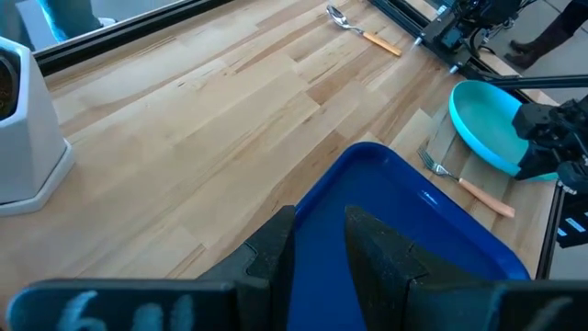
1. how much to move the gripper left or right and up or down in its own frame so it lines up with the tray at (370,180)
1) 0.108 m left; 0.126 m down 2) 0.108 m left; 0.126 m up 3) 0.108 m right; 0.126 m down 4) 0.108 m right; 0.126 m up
3)
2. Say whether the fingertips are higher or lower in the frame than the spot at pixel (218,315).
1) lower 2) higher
2)
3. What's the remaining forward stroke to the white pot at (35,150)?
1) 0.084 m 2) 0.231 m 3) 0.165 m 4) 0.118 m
3)
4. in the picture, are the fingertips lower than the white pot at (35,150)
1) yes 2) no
1)
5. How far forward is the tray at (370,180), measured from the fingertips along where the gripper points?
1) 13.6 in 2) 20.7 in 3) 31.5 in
1)
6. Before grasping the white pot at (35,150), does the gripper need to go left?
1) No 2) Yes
2)
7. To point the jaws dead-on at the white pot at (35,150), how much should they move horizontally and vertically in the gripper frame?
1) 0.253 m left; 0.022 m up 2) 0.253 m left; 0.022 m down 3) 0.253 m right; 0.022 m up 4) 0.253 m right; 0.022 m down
2)
